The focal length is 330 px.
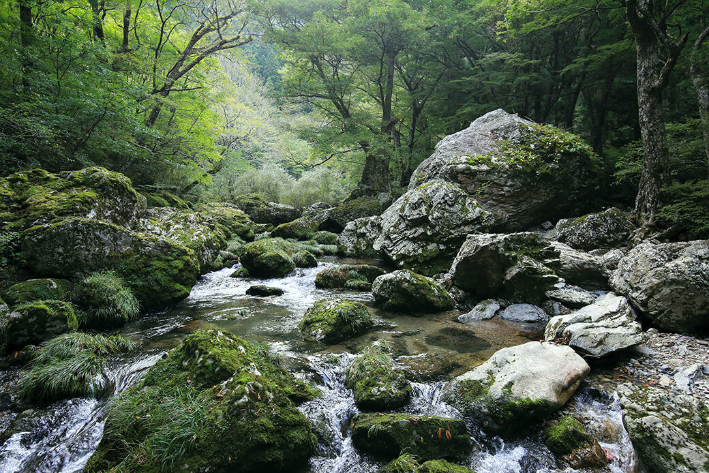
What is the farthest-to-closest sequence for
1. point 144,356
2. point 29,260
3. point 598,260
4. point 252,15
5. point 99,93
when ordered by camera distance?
point 252,15 → point 99,93 → point 598,260 → point 29,260 → point 144,356

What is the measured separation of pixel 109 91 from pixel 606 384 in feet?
40.8

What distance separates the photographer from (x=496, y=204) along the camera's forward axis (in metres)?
10.0

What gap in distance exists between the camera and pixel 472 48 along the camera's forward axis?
1603 cm

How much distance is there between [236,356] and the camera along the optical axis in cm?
377

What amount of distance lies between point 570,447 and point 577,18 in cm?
1676

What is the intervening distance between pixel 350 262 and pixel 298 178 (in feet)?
74.3

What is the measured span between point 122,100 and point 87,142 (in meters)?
1.54

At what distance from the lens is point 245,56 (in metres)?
16.9

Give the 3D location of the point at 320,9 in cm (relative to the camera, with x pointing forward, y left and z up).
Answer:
(1753, 180, 1206)

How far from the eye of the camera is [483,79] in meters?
15.2

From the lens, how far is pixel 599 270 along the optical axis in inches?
255

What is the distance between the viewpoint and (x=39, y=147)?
8.66 m

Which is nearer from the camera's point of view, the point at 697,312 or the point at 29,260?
the point at 697,312

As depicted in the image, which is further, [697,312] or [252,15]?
[252,15]

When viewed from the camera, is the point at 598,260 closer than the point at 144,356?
No

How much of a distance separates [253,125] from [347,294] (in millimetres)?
19723

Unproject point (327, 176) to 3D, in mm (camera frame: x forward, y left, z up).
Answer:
(26234, 2144, 4749)

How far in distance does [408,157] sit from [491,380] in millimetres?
15708

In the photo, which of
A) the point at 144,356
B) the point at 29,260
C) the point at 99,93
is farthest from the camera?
the point at 99,93

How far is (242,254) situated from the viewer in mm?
10586

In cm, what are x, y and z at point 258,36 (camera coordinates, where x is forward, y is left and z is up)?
(1666, 484, 1011)

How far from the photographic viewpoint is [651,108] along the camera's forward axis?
747 centimetres
